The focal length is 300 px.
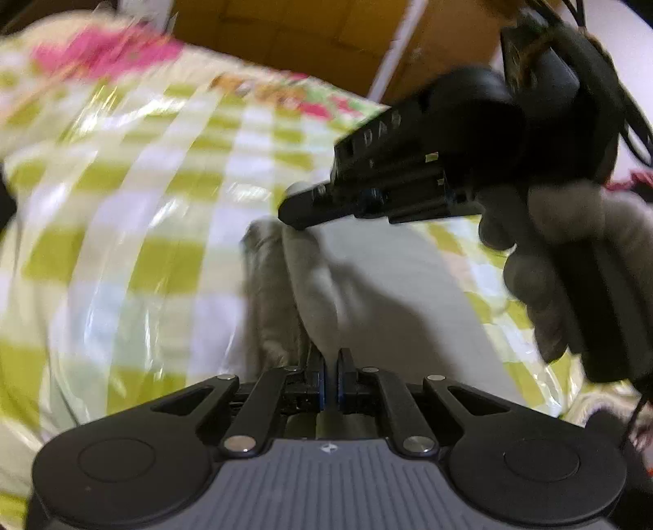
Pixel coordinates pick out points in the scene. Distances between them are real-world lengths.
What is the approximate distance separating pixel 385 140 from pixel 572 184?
7.5 cm

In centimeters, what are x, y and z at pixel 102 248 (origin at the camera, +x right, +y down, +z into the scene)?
(-17.5, -2.6, 18.7)

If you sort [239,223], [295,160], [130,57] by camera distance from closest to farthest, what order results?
1. [239,223]
2. [295,160]
3. [130,57]

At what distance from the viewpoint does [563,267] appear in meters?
0.10

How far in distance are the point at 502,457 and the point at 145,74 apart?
0.85 meters

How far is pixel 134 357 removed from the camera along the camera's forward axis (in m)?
0.15

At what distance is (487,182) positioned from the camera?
11.4 centimetres

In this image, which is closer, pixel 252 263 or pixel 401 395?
pixel 401 395

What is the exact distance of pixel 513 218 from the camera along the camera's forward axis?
0.11 m

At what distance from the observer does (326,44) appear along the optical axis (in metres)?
1.70

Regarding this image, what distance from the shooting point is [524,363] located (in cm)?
27.7

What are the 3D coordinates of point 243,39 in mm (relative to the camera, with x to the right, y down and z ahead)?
(-606, -1727, 1586)

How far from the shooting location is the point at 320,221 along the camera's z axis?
0.631 feet

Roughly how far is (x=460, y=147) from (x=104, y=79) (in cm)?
63.3

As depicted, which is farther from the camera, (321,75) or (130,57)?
(321,75)

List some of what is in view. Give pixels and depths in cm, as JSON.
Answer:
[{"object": "checked bed cover", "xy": [163, 253], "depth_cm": 20.9}]

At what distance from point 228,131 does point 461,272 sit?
386 millimetres

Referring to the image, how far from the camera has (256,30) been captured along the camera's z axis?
5.090ft
